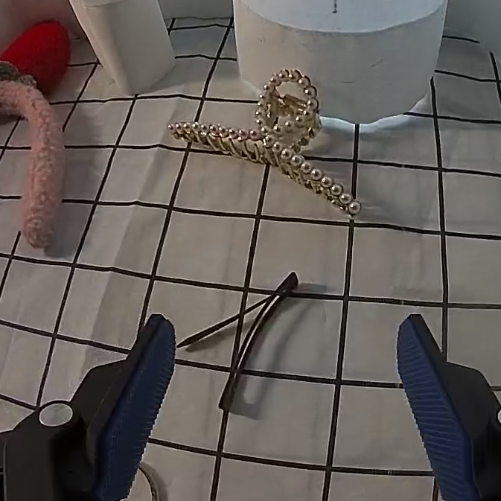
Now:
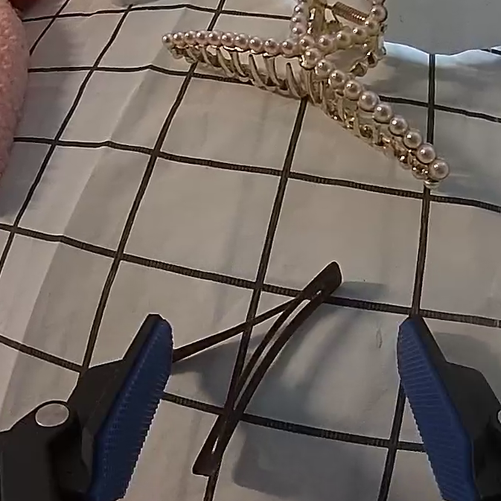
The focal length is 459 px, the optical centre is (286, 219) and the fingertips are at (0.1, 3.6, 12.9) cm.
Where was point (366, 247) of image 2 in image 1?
[313, 260]
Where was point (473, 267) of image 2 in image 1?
[384, 268]
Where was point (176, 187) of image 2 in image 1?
[187, 230]
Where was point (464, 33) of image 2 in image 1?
[376, 109]
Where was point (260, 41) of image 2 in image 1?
[235, 130]
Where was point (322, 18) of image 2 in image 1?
[277, 105]
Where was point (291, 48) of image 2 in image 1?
[256, 134]
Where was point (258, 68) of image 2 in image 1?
[235, 145]
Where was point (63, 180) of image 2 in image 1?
[106, 229]
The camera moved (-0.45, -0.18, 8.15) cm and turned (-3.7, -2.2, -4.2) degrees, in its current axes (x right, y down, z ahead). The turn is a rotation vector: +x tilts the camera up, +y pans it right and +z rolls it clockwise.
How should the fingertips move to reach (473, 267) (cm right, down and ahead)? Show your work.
Same point in image 1: (384, 268)
Lens distortion: too large to triangulate
Depth by eye ≈ 13.5 cm
Right of the camera ≈ 5.9 cm
Down from the camera ≈ 1.5 cm
From the fingertips = (right, down, depth) - fingertips = (5.9, 1.5, 13.5) - (0.1, 3.6, 12.9) = (5.8, -2.1, 0.6) cm
If I closed now, would that point be between the fingertips? no
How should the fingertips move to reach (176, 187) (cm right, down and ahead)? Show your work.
Same point in image 1: (187, 230)
Lens distortion: small
Corrected for the turn = (187, 230) rotated by (3.7, 2.2, 4.2) degrees = (206, 194)
Parallax in x = 206 - 176 = 30 px
Pixels from centre = 206 - 286 = -80 px
Depth = (focal length · move right - pixels from centre · move ahead) / parallax = (459 · (-0.45) - (-80) · 8.15) / 30 = (-206.55 - (-652)) / 30 = 445.45 / 30 = 14.8 cm
Right of the camera = (x - centre x) · depth / focal length = (176 - 286) · 14.8 / 459 = -3.5 cm
Down from the camera = (y - centre y) · depth / focal length = (187 - 219) · 14.8 / 459 = -1.0 cm
From the fingertips = (right, down, depth) - fingertips = (-3.5, -1.0, 14.8) - (0.1, 3.6, 12.9) = (-3.6, -4.6, 1.9) cm
If I closed now, would that point be between the fingertips? no
